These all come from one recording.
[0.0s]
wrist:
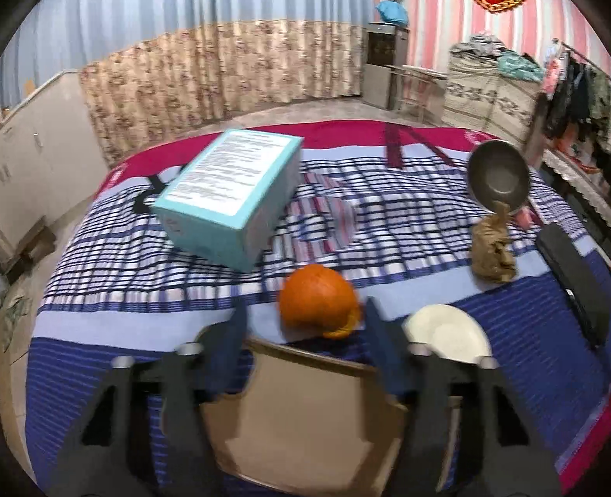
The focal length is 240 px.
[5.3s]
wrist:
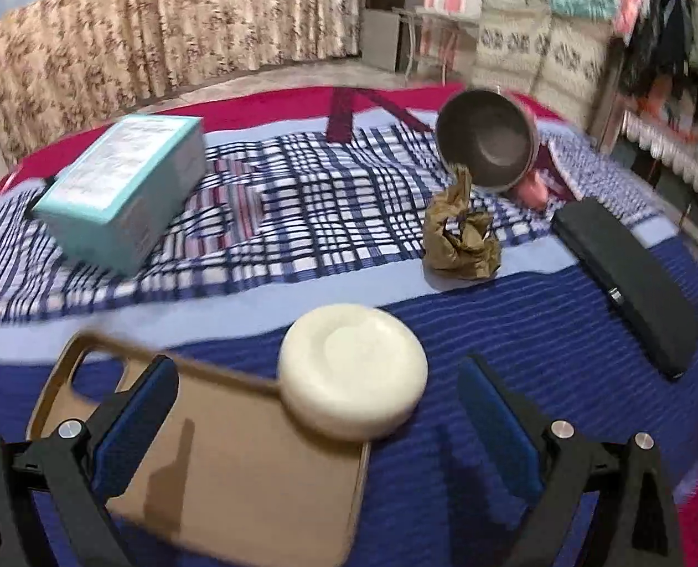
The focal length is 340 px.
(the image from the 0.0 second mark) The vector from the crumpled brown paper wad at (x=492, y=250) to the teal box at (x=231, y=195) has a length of 18cm.
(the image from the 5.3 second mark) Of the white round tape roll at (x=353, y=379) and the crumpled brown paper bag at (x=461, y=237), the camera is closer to the white round tape roll.
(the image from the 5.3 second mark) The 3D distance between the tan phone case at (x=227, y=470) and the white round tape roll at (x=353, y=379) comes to 6cm.
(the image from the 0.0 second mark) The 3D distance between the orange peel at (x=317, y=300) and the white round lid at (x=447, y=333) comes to 7cm.
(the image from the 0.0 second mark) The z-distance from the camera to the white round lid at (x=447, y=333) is 11cm.
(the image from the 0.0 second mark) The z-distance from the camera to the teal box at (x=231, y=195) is 13cm.
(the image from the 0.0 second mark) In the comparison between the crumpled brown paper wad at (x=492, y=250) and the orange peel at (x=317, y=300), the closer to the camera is the orange peel.
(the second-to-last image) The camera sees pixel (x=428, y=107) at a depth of 193cm.
